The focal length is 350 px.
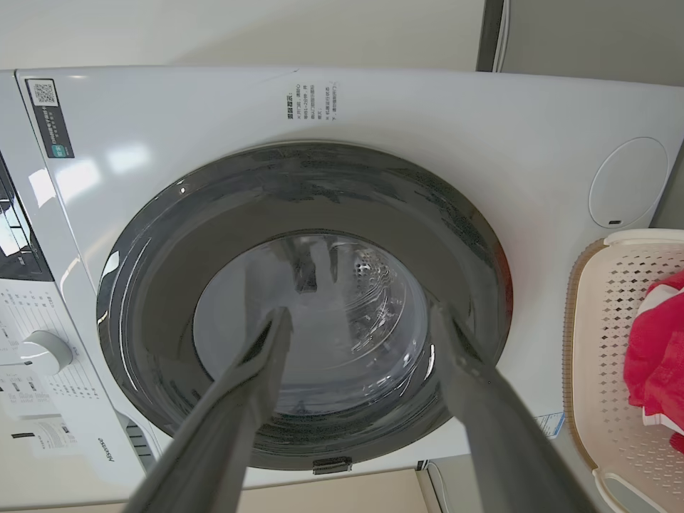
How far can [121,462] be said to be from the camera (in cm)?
52.8

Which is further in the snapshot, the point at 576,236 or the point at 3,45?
the point at 3,45

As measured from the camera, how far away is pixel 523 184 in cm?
39.3

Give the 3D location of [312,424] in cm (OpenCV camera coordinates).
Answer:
(-4.5, 25.7, 51.9)

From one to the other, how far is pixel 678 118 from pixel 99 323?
2.256 feet

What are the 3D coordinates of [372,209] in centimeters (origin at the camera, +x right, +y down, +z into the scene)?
(3.1, -4.8, 35.7)

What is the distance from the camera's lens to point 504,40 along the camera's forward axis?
2.753 feet

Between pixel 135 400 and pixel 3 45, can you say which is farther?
pixel 3 45

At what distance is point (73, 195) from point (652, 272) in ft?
2.140

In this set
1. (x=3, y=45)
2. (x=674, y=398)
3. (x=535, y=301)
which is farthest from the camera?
(x=3, y=45)

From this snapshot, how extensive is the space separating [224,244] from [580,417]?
519 millimetres

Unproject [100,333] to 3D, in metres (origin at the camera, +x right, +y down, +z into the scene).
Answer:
(-0.264, 0.084, 0.384)

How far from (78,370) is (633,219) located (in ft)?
2.412

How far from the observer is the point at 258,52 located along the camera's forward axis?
2.681 ft

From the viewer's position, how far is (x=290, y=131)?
1.148 feet

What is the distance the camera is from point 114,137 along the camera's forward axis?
335 mm

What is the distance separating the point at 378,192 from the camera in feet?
1.138

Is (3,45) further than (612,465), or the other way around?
(3,45)

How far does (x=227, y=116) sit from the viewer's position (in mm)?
340

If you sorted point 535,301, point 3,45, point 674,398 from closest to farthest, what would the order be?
1. point 674,398
2. point 535,301
3. point 3,45

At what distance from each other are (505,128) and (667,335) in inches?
11.20

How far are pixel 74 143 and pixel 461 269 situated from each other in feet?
1.331

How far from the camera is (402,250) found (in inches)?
15.19
